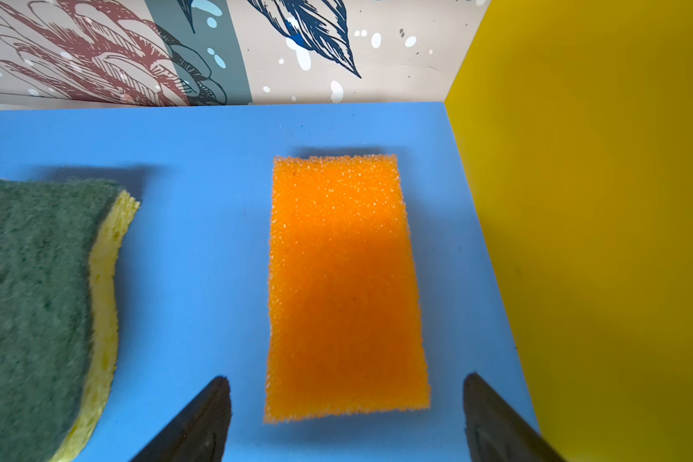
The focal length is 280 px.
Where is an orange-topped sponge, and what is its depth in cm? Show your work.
Pixel: (343, 284)
Opposite edges: (269, 290), (418, 286)
Span in the image = √((418 − 269)² + (290 − 286)²) = 149 px
True span ≈ 6.8 cm
Distance from the camera = focal length × true span ÷ span in the image = 280 × 6.8 ÷ 149 = 12.8 cm
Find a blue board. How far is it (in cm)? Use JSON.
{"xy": [198, 240], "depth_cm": 15.2}
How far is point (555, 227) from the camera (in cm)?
11.5
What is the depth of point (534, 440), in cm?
6.6
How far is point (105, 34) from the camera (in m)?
0.318
